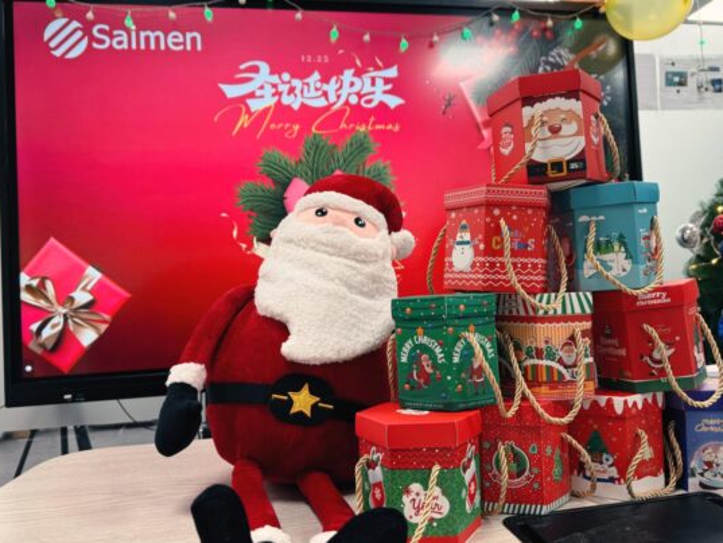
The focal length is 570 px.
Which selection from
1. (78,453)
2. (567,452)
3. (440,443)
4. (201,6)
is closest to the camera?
(440,443)

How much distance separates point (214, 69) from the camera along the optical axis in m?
1.26

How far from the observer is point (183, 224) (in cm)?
122

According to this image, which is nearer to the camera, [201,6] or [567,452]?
[567,452]

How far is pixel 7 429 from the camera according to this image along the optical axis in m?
1.25

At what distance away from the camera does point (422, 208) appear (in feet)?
4.29

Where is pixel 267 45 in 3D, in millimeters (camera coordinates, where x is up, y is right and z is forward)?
(502, -209, 1274)

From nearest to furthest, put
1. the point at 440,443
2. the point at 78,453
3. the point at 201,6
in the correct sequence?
the point at 440,443, the point at 78,453, the point at 201,6

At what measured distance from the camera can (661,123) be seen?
2647 millimetres

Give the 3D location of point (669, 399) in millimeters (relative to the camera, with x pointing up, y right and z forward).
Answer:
(-174, 420, 780)

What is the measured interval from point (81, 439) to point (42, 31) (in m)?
0.90

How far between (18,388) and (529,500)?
3.28 feet

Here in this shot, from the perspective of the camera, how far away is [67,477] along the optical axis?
3.06 feet

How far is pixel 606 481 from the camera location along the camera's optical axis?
75cm

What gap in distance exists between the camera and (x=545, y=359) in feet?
2.40

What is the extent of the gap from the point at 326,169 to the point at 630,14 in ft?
2.74

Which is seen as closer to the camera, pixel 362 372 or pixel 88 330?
pixel 362 372

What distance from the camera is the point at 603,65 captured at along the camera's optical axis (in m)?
1.35

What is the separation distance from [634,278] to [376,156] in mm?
671

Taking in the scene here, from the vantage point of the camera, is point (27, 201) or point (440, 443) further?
point (27, 201)

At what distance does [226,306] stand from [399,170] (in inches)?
23.8

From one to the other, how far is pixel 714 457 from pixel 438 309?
424 mm

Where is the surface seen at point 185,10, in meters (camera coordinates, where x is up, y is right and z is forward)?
(0.57, -0.39, 1.26)
